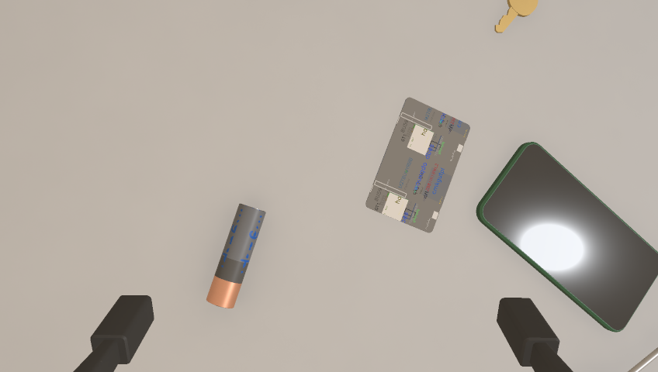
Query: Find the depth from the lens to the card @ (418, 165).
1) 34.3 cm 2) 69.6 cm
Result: 1
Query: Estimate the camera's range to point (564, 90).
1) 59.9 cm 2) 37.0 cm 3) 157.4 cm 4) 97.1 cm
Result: 2
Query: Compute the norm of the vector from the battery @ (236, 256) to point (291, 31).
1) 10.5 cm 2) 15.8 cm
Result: 2
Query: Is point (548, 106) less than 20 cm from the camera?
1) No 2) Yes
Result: 1
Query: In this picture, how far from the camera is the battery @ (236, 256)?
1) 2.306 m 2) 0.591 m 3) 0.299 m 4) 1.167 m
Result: 3
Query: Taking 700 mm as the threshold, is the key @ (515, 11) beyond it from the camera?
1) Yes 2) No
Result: 2
